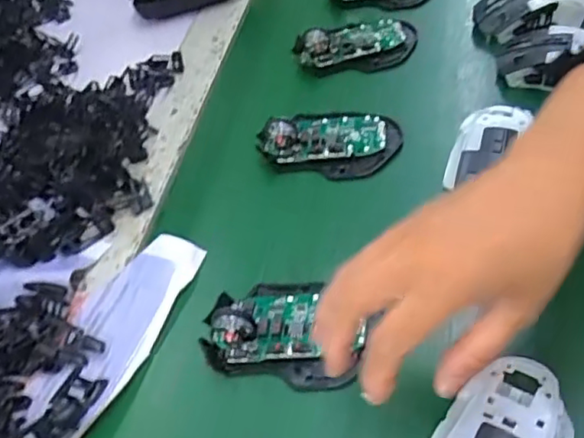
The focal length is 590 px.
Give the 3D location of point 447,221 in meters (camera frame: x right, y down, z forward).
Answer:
(0.070, 0.001, 0.252)

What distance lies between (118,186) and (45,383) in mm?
158

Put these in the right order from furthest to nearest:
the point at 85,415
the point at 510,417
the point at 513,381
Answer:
the point at 85,415
the point at 513,381
the point at 510,417

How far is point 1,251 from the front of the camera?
1.524 ft

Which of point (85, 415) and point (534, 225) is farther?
point (85, 415)

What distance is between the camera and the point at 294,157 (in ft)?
1.561

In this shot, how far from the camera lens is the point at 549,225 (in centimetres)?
24.1

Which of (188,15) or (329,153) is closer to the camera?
(329,153)

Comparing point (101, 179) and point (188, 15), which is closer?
point (101, 179)

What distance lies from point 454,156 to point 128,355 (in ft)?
0.878

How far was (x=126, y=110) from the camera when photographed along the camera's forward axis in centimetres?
54.5

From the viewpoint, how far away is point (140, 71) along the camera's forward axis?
58.6 cm

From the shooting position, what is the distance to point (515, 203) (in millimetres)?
249

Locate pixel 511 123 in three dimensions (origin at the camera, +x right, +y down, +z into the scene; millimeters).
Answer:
(167, -73, 425)

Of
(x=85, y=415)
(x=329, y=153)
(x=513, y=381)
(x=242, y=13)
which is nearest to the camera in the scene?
(x=513, y=381)

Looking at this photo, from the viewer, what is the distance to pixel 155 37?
2.082ft

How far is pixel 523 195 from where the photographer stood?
0.251 meters

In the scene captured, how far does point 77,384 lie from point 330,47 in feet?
1.156

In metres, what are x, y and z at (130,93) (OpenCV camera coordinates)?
(-0.144, -0.115, 0.588)

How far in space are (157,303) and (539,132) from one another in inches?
11.05

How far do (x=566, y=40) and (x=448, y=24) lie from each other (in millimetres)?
133

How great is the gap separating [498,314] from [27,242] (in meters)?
0.346

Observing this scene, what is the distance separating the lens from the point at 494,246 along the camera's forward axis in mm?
240
